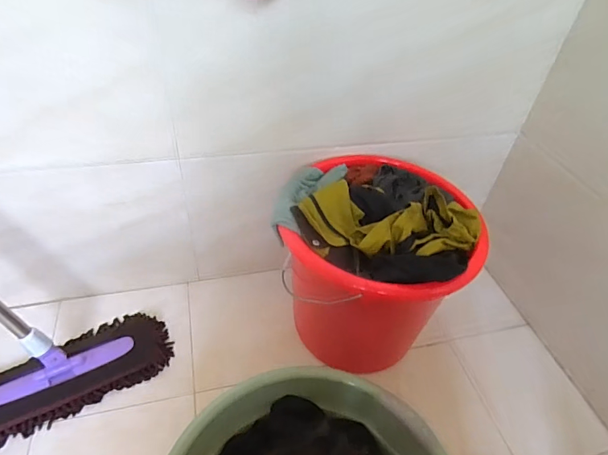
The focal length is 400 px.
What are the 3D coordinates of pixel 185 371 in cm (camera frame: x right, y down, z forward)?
(-26.3, 31.9, 89.2)

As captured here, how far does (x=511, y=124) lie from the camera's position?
0.969 metres

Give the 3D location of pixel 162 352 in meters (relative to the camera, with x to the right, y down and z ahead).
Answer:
(-0.316, 0.280, 0.902)

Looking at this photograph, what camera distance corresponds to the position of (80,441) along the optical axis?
0.777 meters

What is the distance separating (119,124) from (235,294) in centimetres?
49.9

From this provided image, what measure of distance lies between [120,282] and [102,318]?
0.304 feet

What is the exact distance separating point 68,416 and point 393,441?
0.631 metres

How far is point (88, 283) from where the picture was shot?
0.981 metres

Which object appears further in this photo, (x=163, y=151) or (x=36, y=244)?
(x=36, y=244)

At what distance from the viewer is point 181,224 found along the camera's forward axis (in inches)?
37.02

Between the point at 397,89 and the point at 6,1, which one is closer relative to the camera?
the point at 6,1

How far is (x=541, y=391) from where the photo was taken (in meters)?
0.904

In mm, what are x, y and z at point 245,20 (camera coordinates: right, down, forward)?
(-99, -348, 677)

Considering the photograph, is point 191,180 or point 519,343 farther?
point 519,343

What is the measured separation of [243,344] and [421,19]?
0.787m

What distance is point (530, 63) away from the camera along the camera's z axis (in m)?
0.873

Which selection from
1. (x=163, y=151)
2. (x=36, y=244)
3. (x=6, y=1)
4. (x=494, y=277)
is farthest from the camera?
(x=494, y=277)

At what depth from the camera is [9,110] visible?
0.688 m

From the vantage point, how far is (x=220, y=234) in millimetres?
989

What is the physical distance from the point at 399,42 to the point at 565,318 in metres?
0.781

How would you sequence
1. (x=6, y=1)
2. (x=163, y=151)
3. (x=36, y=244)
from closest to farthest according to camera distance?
1. (x=6, y=1)
2. (x=163, y=151)
3. (x=36, y=244)

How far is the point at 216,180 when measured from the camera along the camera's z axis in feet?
2.906

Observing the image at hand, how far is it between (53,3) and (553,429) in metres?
1.220
